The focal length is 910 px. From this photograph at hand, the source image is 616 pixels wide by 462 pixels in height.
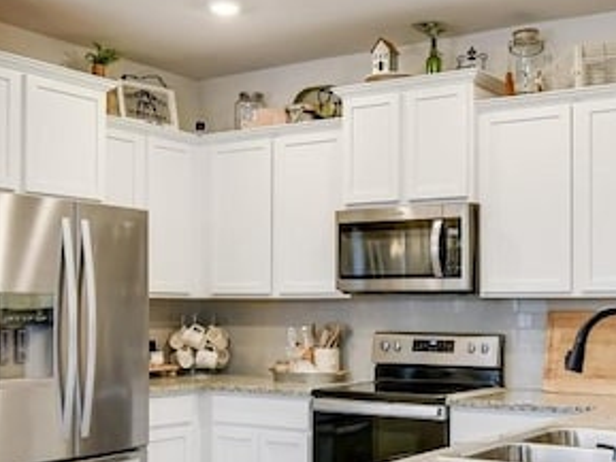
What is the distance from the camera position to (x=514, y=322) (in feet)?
15.0

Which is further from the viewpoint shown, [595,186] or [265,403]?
[265,403]

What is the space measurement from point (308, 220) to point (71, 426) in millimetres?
1704

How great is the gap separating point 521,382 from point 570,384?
338 mm

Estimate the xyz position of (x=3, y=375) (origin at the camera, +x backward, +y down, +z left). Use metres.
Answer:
(-3.82, 0.59, 1.22)

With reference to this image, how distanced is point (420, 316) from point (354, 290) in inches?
17.6

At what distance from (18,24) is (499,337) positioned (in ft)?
9.56

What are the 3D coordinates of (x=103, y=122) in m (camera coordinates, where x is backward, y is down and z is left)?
(-4.63, -0.52, 0.98)

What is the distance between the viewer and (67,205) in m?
4.07

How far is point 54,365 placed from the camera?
13.1ft

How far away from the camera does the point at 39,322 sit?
3951 millimetres

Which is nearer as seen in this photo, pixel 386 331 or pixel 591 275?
pixel 591 275

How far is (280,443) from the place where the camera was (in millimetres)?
4621

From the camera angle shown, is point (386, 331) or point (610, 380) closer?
point (610, 380)

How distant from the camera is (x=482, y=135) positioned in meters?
4.36

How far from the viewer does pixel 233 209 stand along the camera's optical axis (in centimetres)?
538

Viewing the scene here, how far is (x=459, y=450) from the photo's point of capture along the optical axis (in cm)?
236

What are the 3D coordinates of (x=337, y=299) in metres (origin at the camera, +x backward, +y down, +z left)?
(-5.24, 0.39, -0.18)

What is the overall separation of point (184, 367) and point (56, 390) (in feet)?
4.97

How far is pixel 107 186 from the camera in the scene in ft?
16.1

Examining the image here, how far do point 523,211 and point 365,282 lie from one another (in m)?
0.91
